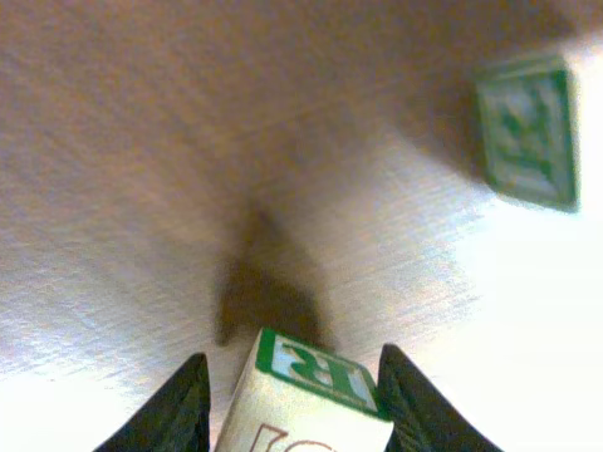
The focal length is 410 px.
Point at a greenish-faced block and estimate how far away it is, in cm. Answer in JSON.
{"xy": [525, 88], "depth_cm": 7.9}
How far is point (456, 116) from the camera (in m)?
0.100
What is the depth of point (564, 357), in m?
0.124
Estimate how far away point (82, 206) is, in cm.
9.3
